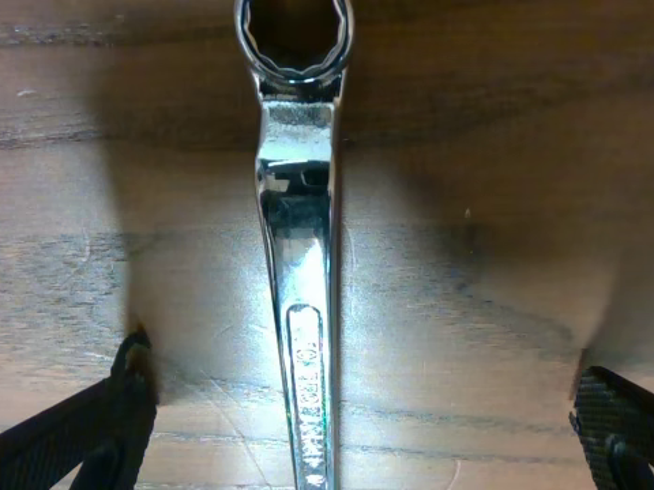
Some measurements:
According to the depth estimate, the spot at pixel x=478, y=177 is 7cm from the camera.
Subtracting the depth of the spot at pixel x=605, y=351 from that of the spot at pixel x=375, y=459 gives 2cm.
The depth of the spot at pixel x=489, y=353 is 9cm.
